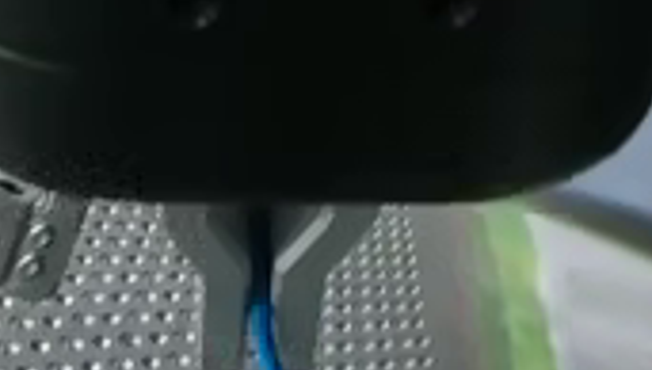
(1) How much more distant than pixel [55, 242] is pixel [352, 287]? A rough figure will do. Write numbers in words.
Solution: fourteen inches
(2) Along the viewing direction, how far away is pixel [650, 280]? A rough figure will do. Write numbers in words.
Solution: thirty-two inches
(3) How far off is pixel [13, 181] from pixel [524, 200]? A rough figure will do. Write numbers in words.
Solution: twenty-seven inches
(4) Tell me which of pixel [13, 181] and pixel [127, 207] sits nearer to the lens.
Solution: pixel [13, 181]
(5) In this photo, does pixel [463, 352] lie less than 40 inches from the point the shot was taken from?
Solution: yes
